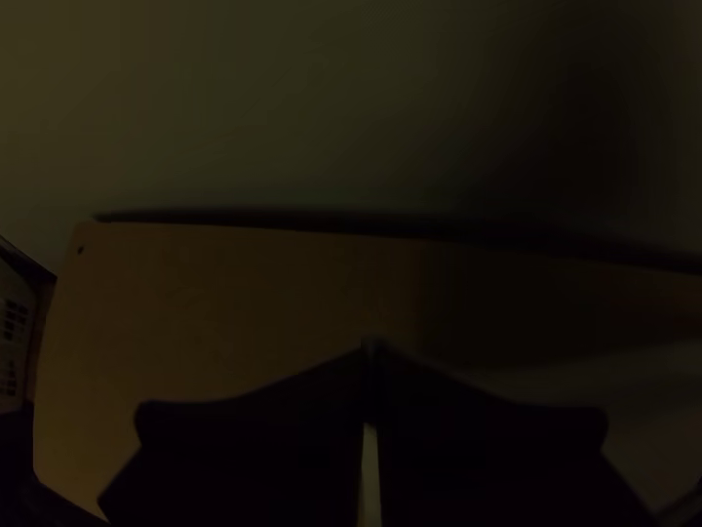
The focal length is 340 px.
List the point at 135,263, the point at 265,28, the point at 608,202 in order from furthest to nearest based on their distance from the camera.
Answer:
the point at 135,263 > the point at 608,202 > the point at 265,28

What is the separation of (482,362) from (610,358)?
0.329ft

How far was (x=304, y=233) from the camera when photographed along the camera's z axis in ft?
0.73

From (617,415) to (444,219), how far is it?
0.624 ft

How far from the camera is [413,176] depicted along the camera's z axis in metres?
0.20

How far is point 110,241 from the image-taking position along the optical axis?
0.23 metres

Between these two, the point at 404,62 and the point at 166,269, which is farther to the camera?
the point at 166,269

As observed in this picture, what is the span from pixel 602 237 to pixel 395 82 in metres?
0.21

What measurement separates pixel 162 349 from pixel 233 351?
54 mm

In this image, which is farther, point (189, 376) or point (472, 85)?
point (189, 376)

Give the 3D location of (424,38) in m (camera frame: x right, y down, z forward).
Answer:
(0.030, -0.097, 0.119)

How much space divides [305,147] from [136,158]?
5.04 inches

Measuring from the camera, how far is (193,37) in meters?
0.12

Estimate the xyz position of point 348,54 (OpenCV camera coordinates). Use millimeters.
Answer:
(-2, -94, 131)

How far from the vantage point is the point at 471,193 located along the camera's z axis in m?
0.21

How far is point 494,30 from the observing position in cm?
11.0

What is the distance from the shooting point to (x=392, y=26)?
116 mm

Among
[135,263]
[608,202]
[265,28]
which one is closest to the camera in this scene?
[265,28]

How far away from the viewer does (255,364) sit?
189 millimetres

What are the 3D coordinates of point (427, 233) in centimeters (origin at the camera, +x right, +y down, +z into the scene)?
(5.6, -2.2, 24.1)

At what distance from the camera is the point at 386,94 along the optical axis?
14.9 cm

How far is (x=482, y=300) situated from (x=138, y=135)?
247mm

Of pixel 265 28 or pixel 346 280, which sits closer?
pixel 265 28
